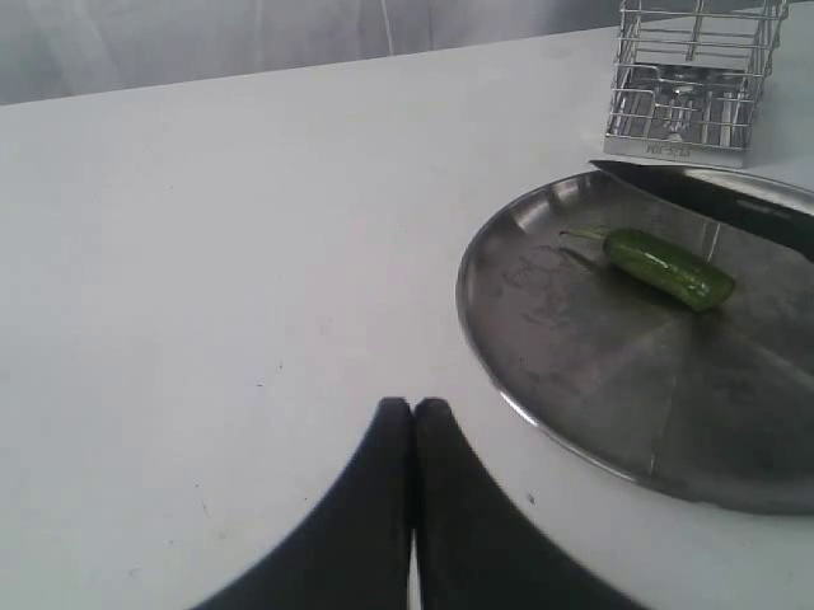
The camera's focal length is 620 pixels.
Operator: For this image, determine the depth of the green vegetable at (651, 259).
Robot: Approx. 347 millimeters
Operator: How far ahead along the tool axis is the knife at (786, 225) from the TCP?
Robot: Approx. 255 millimeters
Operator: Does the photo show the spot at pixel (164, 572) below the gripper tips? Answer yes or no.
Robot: Yes
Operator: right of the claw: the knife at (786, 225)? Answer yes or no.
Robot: Yes
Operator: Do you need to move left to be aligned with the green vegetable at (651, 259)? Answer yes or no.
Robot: No
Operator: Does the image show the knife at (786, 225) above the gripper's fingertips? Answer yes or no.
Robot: Yes
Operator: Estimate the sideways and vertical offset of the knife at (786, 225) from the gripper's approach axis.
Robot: Right 221 millimeters, then down 30 millimeters
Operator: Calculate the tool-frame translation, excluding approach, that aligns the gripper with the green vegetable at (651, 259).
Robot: Right 134 millimeters, then down 41 millimeters
